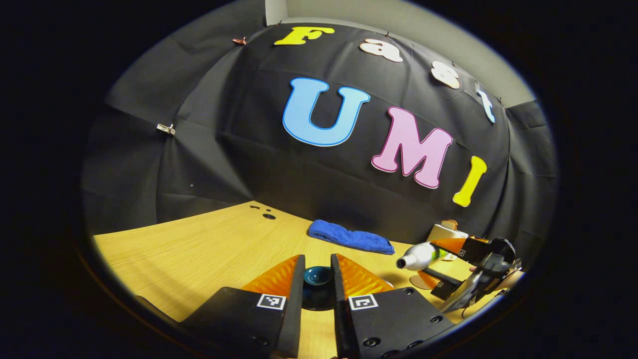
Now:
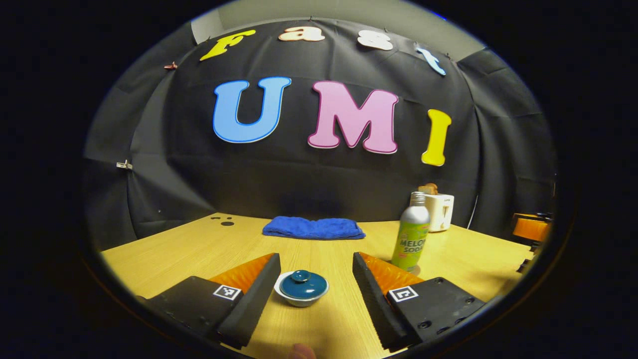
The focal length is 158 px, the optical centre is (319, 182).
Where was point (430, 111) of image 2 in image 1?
[473, 158]
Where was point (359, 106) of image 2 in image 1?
[420, 141]
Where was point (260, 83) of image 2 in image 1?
[340, 90]
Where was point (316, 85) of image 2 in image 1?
[391, 109]
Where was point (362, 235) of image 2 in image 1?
[392, 252]
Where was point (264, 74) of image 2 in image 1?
[344, 82]
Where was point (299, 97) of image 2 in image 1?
[372, 116]
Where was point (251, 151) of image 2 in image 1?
[314, 154]
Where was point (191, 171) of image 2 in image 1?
[242, 155]
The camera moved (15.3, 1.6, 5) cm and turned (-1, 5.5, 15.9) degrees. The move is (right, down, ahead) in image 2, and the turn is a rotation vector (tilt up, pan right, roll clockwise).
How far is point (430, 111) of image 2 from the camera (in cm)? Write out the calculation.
Same point in image 1: (473, 158)
Lens distortion: too large to triangulate
Depth by eye: about 51.9 cm
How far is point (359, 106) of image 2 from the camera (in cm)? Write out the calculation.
Same point in image 1: (420, 141)
Lens distortion: too large to triangulate
Depth by eye: about 53.9 cm
